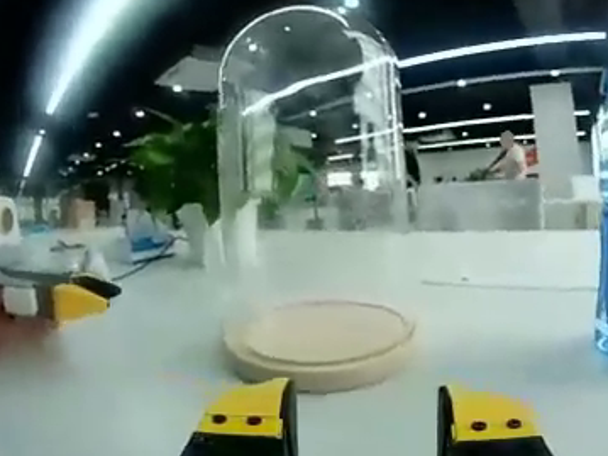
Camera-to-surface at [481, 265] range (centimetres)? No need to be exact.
53 centimetres

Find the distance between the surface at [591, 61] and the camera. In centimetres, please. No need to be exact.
342 centimetres

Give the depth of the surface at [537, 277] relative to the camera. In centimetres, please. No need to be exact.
41 centimetres

